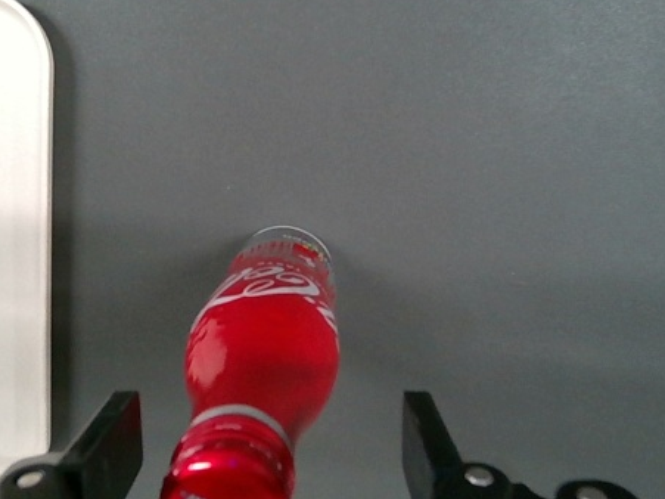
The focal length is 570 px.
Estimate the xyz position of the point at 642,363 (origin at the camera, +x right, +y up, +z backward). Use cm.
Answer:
(16.6, -6.1, -31.8)

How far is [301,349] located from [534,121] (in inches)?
7.34

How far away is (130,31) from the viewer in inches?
10.70

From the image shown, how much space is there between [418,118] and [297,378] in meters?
0.17

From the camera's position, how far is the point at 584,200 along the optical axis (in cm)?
29.8

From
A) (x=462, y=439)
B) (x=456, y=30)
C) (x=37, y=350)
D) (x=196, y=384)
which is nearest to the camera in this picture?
(x=196, y=384)

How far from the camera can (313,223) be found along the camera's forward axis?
295 mm

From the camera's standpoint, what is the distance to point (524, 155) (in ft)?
0.96

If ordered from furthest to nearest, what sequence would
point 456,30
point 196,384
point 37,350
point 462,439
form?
point 462,439, point 37,350, point 456,30, point 196,384

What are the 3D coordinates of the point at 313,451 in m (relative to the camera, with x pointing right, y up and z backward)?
(-0.011, -0.111, -0.321)

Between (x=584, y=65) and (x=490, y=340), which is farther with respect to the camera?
(x=490, y=340)

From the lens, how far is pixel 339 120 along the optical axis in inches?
11.22

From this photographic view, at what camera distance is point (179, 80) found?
10.93 inches

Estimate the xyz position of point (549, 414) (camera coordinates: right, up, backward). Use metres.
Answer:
(0.118, -0.089, -0.321)

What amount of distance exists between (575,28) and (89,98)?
246mm

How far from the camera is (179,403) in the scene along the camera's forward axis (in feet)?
1.02

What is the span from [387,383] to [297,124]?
146mm

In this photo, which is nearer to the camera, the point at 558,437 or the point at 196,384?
the point at 196,384

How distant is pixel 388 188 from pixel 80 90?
16.5cm

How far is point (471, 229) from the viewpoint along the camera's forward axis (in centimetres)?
29.9

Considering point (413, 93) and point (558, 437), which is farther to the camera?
point (558, 437)

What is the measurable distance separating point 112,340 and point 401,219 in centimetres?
16.8

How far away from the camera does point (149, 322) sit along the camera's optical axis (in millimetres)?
302
